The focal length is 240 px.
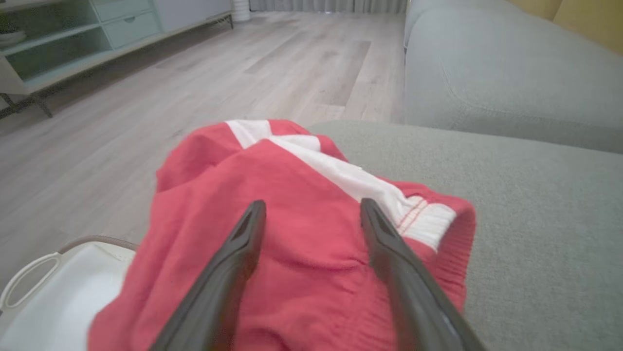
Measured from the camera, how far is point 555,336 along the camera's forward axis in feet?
0.42

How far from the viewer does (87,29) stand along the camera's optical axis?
4.168 feet

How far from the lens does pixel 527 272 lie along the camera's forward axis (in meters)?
0.15

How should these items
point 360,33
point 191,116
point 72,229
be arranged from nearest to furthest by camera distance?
point 72,229 < point 191,116 < point 360,33

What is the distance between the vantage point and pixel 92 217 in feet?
2.30

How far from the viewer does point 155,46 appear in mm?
2070

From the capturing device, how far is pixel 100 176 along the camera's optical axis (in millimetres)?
833

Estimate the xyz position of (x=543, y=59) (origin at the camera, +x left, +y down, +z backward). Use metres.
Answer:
(-0.511, -0.279, -0.495)

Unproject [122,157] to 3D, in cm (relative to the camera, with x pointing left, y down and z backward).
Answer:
(73.7, -11.1, -90.7)

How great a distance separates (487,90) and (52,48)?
1973 mm

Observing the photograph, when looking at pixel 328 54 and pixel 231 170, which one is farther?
pixel 328 54

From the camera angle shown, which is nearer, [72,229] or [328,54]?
[72,229]

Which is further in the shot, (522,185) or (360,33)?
(360,33)

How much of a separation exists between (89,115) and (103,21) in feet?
2.09

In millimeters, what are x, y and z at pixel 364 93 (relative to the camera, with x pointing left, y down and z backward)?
(-273, -480, -1230)

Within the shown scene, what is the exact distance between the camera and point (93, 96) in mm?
1346

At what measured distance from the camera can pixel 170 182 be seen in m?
0.15

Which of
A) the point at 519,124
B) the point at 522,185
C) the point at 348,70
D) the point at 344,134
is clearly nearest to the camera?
the point at 522,185

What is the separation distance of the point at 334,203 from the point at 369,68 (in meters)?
1.63

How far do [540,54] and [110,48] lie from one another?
2.07 m

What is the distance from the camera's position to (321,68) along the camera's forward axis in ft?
5.02

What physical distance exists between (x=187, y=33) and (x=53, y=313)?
2.77 metres

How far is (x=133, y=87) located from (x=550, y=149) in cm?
188.4
